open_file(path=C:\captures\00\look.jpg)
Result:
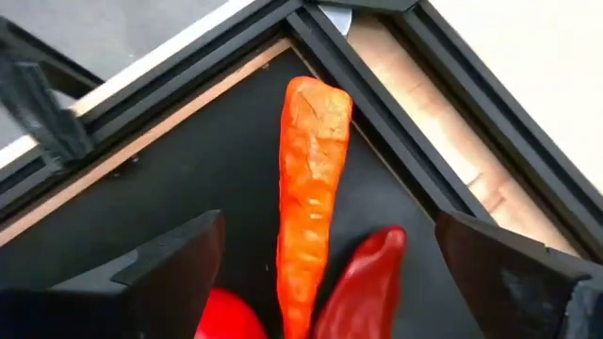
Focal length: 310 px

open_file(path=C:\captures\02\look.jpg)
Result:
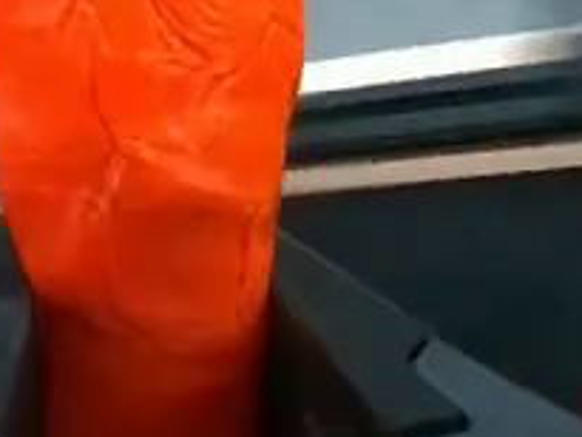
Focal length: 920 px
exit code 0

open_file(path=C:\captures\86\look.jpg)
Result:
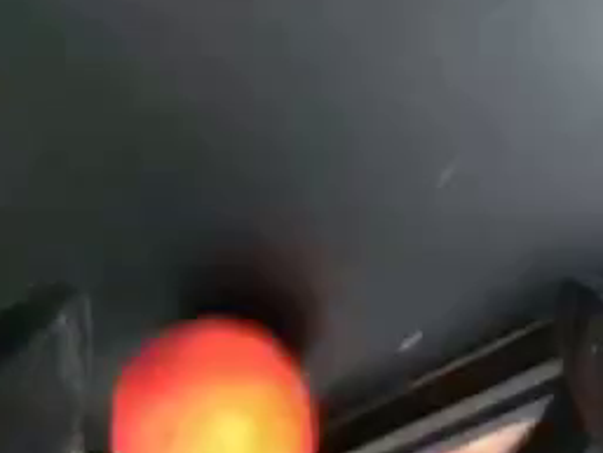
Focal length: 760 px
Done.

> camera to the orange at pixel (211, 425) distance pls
approximately 270mm
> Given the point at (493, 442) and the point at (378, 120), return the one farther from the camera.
the point at (493, 442)
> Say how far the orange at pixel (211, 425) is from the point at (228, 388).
approximately 14mm
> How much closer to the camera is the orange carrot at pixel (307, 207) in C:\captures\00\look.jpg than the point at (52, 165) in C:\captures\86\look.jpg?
163mm
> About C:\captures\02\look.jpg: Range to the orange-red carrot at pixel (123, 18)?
approximately 72mm
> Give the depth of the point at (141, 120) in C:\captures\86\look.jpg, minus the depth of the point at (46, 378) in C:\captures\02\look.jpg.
208mm
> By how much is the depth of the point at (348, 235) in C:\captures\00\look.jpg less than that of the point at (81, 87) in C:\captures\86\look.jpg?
95mm
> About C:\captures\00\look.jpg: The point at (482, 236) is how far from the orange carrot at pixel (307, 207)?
approximately 71mm
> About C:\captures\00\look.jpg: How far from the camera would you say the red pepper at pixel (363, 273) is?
approximately 158mm
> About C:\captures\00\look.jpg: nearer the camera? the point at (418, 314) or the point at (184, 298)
the point at (184, 298)
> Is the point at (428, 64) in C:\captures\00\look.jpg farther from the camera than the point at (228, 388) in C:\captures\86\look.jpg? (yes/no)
no
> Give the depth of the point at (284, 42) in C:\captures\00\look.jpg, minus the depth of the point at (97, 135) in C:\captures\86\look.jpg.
-92mm
